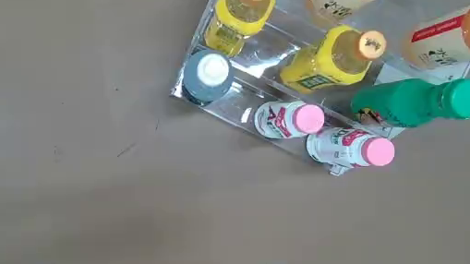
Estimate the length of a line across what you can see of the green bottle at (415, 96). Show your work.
Actual size ~ 6.1 cm
Edge pixels: (415, 79), (415, 126)
Size in the image = 126 - 79 = 47 px
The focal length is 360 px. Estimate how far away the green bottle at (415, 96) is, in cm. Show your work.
Distance from the camera = focal length * actual size / size in the image = 360 * 6.1 / 47 = 46.7 cm
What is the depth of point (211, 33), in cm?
50.8
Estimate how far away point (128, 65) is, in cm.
66.5
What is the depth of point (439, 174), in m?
0.696
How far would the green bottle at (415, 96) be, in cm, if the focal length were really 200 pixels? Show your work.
Distance from the camera = focal length * actual size / size in the image = 200 * 6.1 / 47 = 26.0 cm
